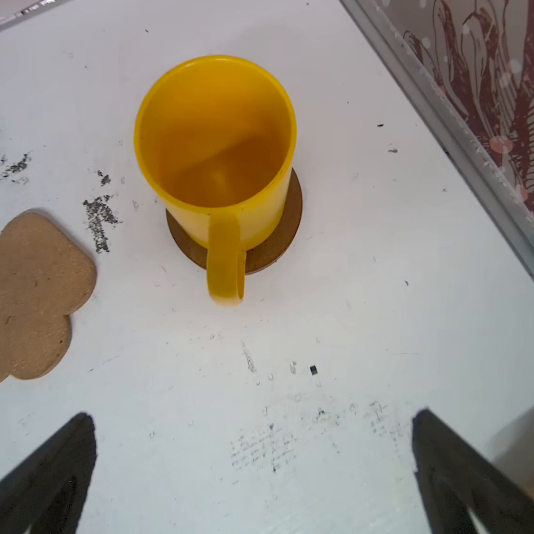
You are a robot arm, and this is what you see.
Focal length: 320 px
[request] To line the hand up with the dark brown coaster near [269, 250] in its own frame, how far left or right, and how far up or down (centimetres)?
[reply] 1.1 cm right, then 2.4 cm down
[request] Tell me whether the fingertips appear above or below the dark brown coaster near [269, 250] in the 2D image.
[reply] Below
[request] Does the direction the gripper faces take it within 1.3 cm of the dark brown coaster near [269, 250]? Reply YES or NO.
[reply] NO
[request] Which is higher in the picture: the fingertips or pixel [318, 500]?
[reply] The fingertips
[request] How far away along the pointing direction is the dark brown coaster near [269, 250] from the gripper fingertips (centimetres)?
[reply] About 15.6 cm
